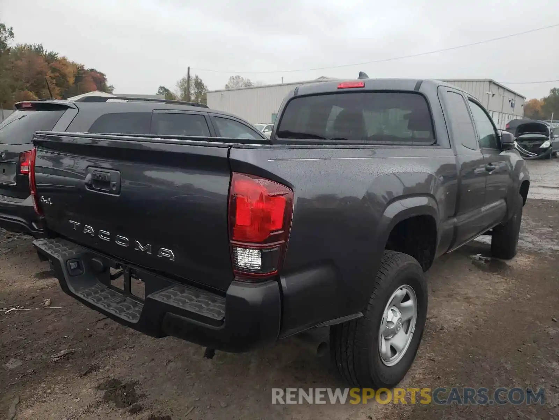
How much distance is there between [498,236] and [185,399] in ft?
13.2

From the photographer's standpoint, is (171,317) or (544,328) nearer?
(171,317)

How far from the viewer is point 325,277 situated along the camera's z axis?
6.18ft

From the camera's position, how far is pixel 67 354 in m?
2.86

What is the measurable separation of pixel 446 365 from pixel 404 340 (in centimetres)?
43

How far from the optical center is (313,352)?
7.32ft

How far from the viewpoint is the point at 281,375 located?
2.63m

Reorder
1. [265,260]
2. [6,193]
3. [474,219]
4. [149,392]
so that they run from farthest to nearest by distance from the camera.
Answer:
[6,193] → [474,219] → [149,392] → [265,260]

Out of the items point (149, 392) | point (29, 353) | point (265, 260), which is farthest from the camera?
point (29, 353)

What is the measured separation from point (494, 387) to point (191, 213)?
216 centimetres

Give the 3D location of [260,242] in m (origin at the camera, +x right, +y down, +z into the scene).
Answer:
(-0.08, 0.13, 1.64)

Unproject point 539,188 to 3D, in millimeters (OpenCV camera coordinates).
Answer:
(7060, -592, 10883)

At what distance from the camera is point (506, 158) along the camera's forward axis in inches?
167

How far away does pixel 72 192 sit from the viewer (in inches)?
93.1

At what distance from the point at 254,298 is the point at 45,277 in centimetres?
355

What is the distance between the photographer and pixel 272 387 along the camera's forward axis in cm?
250

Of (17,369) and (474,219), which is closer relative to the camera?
(17,369)

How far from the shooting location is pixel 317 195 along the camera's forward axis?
181 cm

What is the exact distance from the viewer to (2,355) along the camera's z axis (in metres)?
2.85

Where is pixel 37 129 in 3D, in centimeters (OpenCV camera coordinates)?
(-257, -86, 427)

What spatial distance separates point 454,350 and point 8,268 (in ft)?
15.2

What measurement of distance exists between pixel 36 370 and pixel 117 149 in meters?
1.70

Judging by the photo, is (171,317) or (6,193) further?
(6,193)
